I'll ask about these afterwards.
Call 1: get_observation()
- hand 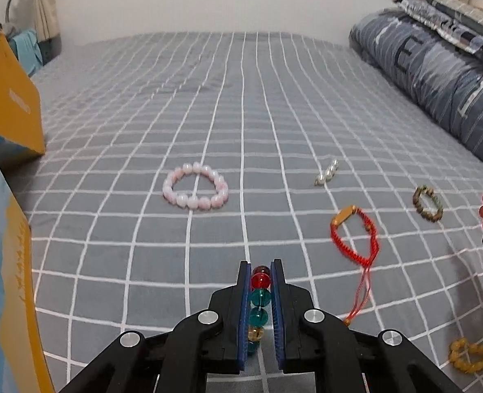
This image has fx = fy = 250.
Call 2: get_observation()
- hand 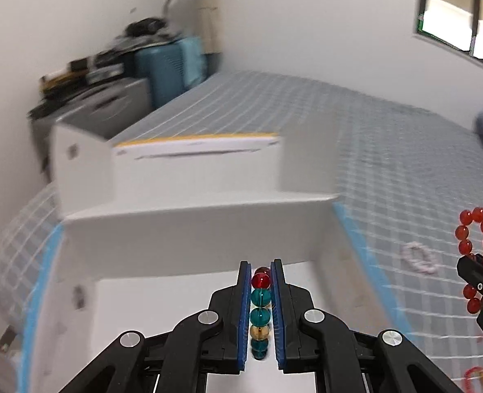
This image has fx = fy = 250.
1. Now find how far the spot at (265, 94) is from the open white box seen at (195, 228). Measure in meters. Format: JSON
{"result_m": 0.865}
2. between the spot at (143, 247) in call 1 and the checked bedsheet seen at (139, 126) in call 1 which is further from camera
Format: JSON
{"result": "checked bedsheet seen at (139, 126) in call 1"}
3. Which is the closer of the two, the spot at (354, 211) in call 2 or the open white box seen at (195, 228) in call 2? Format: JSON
{"result": "open white box seen at (195, 228) in call 2"}
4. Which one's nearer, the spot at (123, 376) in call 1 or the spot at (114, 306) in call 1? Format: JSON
{"result": "spot at (123, 376) in call 1"}
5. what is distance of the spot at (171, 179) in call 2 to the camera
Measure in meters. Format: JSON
{"result_m": 0.479}
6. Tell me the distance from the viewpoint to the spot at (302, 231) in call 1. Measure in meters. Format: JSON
{"result_m": 0.227}
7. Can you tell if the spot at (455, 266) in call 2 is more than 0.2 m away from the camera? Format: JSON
{"result": true}
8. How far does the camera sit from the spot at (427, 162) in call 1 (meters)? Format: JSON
{"result_m": 0.357}
